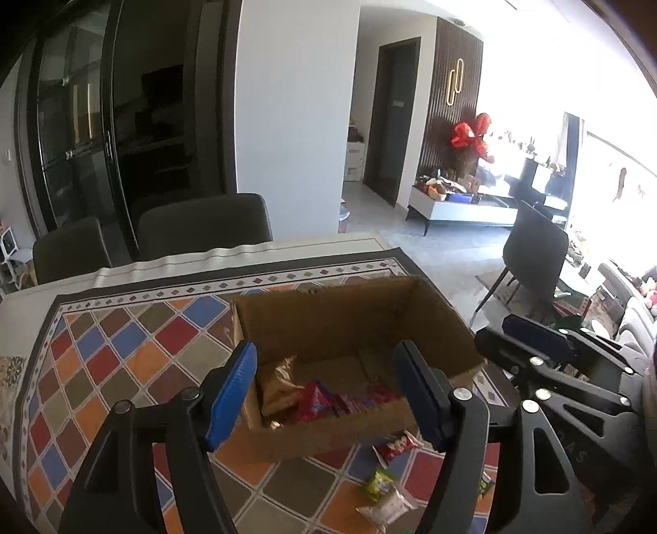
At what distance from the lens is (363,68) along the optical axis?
8.610 feet

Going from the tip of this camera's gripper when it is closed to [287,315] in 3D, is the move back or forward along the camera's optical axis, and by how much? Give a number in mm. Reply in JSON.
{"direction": "forward", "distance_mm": 151}

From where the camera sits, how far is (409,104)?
225.4cm

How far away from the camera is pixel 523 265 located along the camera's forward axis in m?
1.067

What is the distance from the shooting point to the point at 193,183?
4.366 feet

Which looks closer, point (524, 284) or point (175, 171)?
point (524, 284)

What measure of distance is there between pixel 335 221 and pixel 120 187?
4.415ft

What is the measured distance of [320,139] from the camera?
118.0 cm

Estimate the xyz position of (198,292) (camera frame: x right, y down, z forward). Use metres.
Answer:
(-0.255, 0.027, 0.467)

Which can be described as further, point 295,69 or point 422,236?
point 422,236

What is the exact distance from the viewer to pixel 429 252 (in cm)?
210.2

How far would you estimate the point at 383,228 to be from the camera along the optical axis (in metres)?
2.377

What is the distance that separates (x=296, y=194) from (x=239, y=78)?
72.0 centimetres

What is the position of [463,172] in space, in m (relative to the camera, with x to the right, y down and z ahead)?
(1.474, -1.130, 2.223)

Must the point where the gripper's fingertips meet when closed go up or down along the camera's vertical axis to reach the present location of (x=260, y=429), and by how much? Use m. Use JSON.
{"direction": "down", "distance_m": 0.070}

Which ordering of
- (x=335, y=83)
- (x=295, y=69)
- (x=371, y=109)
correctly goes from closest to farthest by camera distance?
(x=295, y=69) < (x=335, y=83) < (x=371, y=109)

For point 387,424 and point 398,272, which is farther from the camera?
point 398,272

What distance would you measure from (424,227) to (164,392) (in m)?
2.601

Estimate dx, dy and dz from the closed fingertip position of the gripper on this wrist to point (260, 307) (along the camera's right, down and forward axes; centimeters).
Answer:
(-6.8, -0.4, 13.3)

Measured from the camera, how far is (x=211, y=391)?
81 millimetres

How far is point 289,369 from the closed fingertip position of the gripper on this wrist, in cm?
20.1

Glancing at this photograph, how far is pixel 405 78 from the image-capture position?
84.96 inches

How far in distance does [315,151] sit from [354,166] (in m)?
2.347

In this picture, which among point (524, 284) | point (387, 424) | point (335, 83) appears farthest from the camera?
point (524, 284)

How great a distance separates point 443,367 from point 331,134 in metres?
1.257

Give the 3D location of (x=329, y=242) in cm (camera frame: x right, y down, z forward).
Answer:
(1.0, -9.3, 64.5)

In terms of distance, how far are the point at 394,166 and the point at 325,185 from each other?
6.252ft
